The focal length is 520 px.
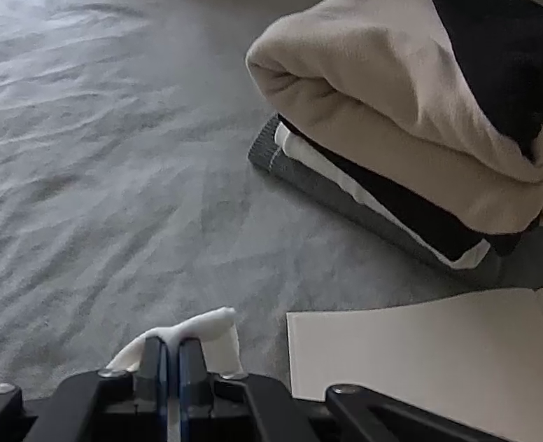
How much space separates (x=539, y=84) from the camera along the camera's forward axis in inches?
8.59

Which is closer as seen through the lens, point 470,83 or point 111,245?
point 470,83

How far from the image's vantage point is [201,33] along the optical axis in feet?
1.78

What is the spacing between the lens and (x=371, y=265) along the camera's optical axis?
32.6cm

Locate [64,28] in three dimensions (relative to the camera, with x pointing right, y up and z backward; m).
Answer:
(-0.249, 0.243, -0.580)

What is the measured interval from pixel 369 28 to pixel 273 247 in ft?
0.49

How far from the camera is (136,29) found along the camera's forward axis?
559 millimetres

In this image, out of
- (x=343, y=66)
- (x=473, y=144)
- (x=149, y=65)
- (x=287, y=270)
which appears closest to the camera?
(x=473, y=144)

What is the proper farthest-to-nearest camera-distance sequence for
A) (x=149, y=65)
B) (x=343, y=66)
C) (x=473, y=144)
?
(x=149, y=65) > (x=343, y=66) > (x=473, y=144)

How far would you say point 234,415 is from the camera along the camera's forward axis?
91 mm

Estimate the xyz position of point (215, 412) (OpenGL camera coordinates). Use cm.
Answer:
(-1.0, -3.6, -9.3)

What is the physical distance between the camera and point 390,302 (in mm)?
305

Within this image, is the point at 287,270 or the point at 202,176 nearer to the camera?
the point at 287,270

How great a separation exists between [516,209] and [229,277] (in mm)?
175

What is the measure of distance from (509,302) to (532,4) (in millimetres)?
183

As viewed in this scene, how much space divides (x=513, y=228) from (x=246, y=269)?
16.6 centimetres

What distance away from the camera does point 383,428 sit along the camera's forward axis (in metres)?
0.08

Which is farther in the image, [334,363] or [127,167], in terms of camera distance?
[127,167]

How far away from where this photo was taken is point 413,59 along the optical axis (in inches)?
9.78

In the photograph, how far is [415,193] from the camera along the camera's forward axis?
0.887 feet

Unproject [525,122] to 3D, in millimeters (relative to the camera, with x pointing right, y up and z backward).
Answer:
(114, 42, -209)

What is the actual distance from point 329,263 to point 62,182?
21.7cm

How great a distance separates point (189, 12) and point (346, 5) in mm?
338
